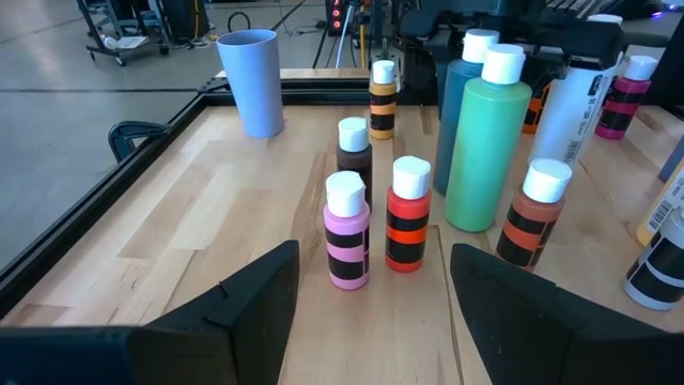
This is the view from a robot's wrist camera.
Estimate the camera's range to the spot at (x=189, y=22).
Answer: approx. 148.2 in
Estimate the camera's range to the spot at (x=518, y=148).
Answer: approx. 17.7 in
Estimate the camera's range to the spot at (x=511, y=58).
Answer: approx. 9.6 in
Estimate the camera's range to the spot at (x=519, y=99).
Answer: approx. 9.9 in
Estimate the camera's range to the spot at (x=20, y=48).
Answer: approx. 149.3 in
